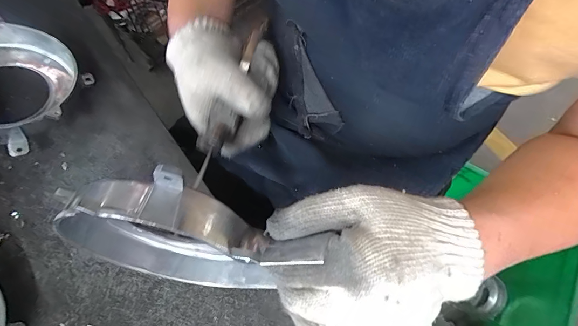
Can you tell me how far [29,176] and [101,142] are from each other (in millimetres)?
78

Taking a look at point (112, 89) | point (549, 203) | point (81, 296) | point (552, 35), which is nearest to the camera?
point (552, 35)

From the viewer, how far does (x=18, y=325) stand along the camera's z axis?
10.56 inches

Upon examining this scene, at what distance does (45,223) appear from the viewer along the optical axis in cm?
30.7

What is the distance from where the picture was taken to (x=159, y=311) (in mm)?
289

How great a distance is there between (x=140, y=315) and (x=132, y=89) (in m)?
0.244

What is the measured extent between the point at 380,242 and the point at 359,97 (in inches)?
7.43

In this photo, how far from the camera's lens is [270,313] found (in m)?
0.298

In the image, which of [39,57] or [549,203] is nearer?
[549,203]

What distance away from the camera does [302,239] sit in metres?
0.212

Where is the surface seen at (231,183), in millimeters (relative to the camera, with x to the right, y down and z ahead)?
(-74, 26, 405)

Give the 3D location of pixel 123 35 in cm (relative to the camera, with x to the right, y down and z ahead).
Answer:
(-53.7, -41.1, 101.9)

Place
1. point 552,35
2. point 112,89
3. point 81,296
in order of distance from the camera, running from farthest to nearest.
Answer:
point 112,89
point 81,296
point 552,35

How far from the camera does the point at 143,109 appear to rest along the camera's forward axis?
364 millimetres

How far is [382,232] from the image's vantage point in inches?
7.71

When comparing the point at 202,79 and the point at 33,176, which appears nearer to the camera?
the point at 202,79

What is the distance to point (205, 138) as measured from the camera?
0.966 ft

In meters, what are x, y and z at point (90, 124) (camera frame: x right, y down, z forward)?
(-0.228, -0.044, 0.357)

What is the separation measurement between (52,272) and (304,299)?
0.251 metres

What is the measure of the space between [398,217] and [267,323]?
17.1 centimetres

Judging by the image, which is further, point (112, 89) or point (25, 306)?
point (112, 89)

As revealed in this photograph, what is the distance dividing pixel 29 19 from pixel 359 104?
1.393ft

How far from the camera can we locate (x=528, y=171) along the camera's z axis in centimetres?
28.6
